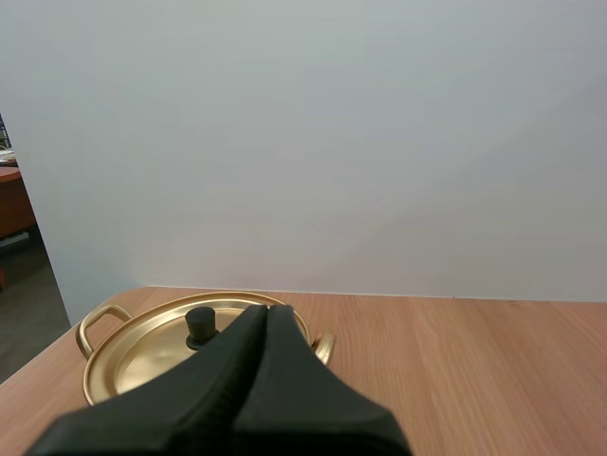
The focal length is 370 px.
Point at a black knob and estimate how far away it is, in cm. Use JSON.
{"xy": [200, 324], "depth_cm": 28.1}
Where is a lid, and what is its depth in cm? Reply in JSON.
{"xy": [153, 347], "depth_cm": 29.8}
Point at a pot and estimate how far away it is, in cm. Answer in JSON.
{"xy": [93, 373], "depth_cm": 26.4}
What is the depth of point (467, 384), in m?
0.344
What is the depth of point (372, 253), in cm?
48.7
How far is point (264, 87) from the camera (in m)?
0.426
